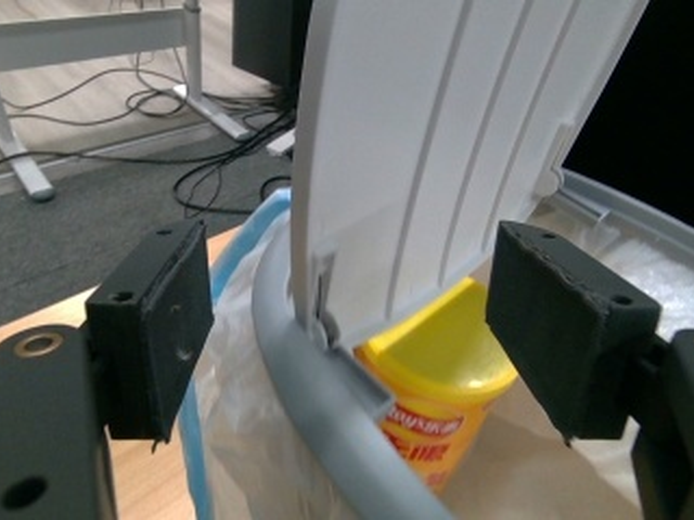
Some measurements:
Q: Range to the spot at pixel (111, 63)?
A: 2.11 metres
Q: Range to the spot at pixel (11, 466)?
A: 0.05 metres
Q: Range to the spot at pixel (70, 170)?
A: 1.54 metres
